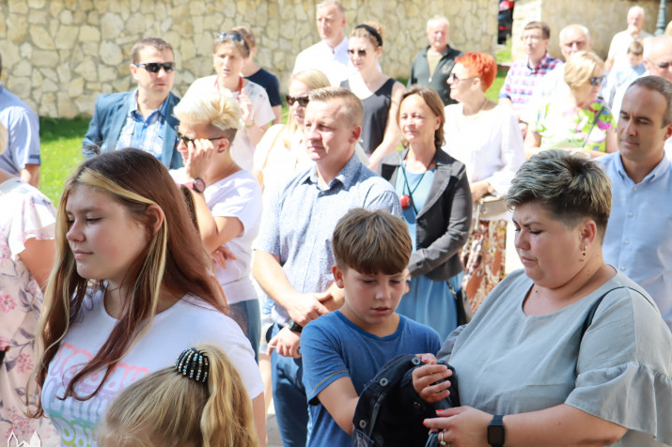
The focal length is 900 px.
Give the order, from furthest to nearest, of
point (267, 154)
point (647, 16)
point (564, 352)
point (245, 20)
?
point (647, 16) > point (245, 20) > point (267, 154) > point (564, 352)

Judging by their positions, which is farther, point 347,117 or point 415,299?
point 415,299

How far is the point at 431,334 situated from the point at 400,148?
13.1ft

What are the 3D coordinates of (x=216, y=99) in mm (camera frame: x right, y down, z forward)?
(-580, -606, 4391)

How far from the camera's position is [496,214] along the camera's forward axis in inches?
235

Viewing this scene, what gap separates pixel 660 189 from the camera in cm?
389

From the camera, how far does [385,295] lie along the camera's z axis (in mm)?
3114

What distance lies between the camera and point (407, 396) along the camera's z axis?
8.20 ft

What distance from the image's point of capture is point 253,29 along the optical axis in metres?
15.3

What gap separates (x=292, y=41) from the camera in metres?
15.9

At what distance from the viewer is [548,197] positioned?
238 centimetres

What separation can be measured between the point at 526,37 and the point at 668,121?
16.9 feet

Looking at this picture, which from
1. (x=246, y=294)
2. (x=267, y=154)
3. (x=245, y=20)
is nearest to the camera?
(x=246, y=294)

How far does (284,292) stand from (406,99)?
1669 mm

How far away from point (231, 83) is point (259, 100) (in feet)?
0.88

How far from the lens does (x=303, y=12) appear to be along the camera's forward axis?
15.9 metres

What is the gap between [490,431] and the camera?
2.28 m

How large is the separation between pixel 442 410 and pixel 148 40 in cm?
434

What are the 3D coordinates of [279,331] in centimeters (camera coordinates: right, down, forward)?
(-25, 49, 412)

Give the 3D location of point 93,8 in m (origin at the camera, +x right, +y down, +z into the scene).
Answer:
(-3.59, -3.18, 13.34)

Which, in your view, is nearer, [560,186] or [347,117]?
[560,186]

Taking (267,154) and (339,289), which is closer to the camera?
(339,289)

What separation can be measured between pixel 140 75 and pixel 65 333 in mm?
3518
